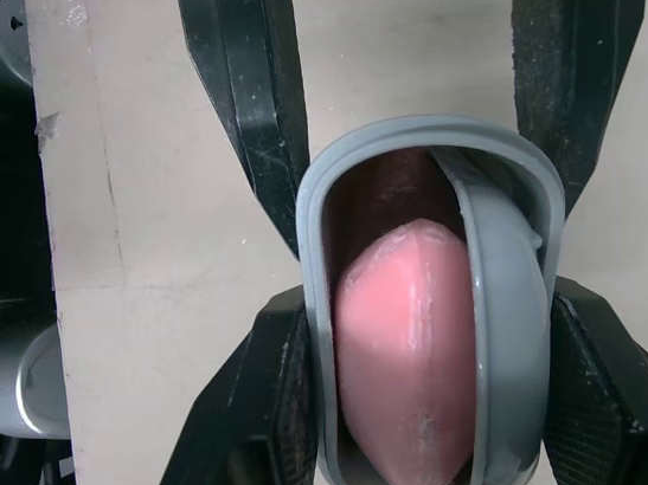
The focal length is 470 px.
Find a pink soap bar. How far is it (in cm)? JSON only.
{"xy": [404, 308], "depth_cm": 6.2}
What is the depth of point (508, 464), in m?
0.068
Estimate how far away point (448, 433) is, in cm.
6.4
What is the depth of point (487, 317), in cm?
6.1
